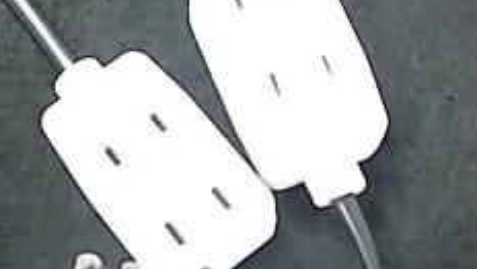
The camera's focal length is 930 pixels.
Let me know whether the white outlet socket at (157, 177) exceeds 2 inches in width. No
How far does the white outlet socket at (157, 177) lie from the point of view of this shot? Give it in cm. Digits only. 18.5
